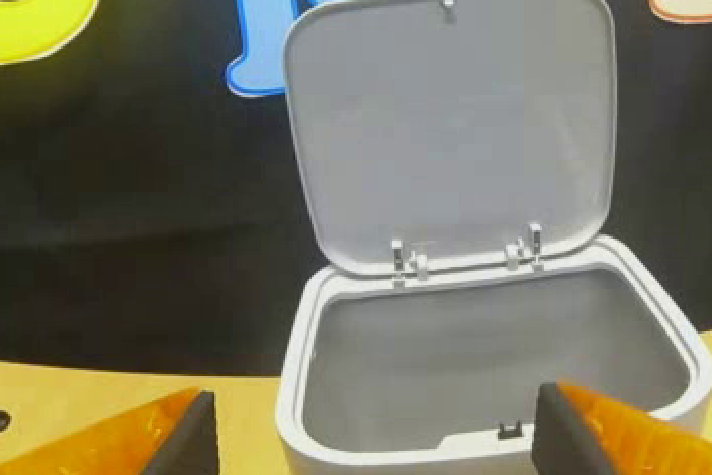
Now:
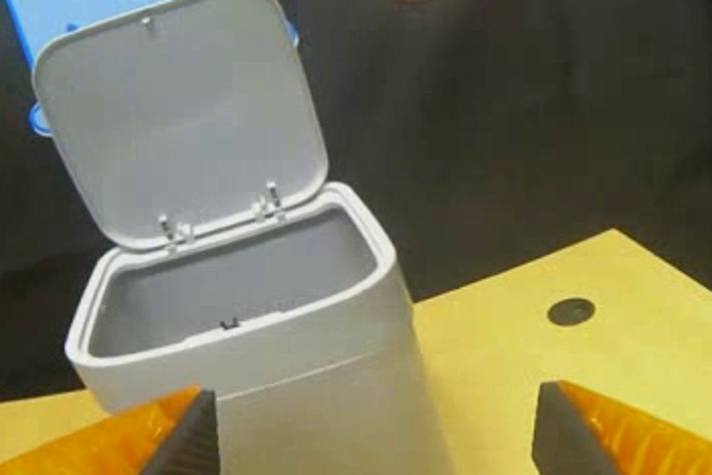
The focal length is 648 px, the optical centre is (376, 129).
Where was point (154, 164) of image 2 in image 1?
[410, 169]
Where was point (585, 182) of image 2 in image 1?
out of view
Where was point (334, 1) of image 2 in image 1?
hidden
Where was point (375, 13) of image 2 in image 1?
[636, 28]
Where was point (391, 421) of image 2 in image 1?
out of view
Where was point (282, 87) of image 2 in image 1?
[583, 114]
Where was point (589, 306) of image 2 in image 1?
out of view
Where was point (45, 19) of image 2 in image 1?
out of view
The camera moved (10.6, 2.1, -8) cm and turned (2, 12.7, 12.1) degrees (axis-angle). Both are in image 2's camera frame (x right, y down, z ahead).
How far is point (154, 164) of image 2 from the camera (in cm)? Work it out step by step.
In image 1: (410, 169)
Lens distortion: too large to triangulate
Depth by eye ~ 46.6 cm
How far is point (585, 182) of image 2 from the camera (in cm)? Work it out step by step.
In image 1: out of view, so can't triangulate
Depth by eye ~ 88.1 cm
